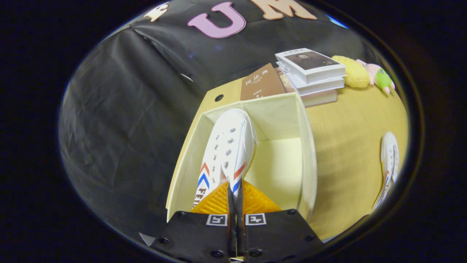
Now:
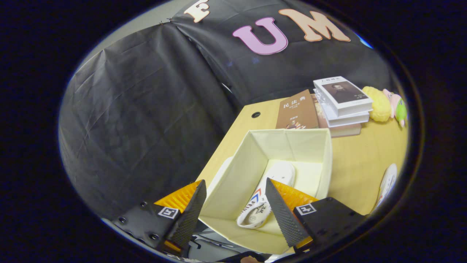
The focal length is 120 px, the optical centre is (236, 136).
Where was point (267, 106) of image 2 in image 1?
[230, 87]
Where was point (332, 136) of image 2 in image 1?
[305, 104]
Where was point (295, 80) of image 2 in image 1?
[258, 58]
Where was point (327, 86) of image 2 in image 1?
[290, 56]
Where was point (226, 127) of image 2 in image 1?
[192, 117]
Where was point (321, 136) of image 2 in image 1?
[289, 103]
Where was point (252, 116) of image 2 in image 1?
[215, 100]
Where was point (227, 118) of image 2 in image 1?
[192, 109]
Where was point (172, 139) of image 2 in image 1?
[139, 141]
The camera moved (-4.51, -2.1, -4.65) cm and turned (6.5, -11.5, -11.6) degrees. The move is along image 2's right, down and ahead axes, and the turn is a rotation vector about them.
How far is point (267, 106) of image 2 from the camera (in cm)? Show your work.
Match in image 1: (230, 87)
Lens distortion: too large to triangulate
Depth by eye ≈ 68.1 cm
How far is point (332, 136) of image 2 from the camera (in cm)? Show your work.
Match in image 1: (305, 104)
Lens distortion: too large to triangulate
Depth by eye ≈ 30.5 cm
